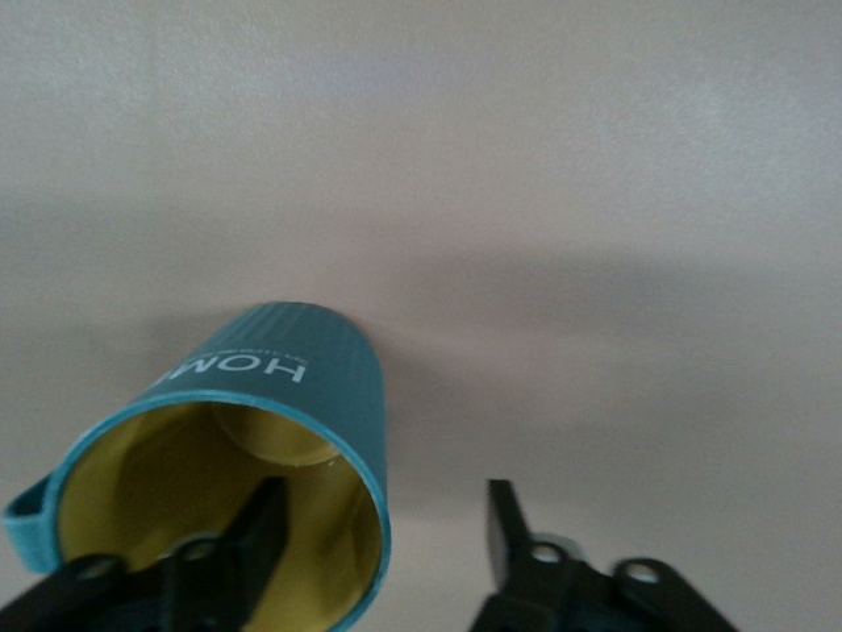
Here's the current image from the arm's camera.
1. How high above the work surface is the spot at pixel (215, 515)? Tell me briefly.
Relative to the work surface, the height of the spot at pixel (215, 515) is 4.3 centimetres.
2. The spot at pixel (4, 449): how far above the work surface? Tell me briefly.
Relative to the work surface, the height of the spot at pixel (4, 449) is 0.0 centimetres.
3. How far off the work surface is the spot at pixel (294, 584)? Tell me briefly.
Measured up from the work surface, the spot at pixel (294, 584) is at 7.2 centimetres.
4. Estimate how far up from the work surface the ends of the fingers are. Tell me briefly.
The tool tip's height over the work surface is 6.1 centimetres.
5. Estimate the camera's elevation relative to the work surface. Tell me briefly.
The lens's height over the work surface is 20.3 centimetres.
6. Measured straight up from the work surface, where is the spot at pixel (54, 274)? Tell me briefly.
Relative to the work surface, the height of the spot at pixel (54, 274) is 0.0 centimetres.
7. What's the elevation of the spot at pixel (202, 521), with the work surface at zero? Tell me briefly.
The spot at pixel (202, 521) is 4.9 centimetres above the work surface.
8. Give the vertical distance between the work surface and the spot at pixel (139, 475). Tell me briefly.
Measured up from the work surface, the spot at pixel (139, 475) is at 5.8 centimetres.
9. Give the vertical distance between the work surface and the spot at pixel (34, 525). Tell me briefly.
Measured up from the work surface, the spot at pixel (34, 525) is at 8.5 centimetres.
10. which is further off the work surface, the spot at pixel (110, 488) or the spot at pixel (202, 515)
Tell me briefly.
The one that's higher is the spot at pixel (110, 488).
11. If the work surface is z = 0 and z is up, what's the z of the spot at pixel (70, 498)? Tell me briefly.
The spot at pixel (70, 498) is 9.0 centimetres above the work surface.
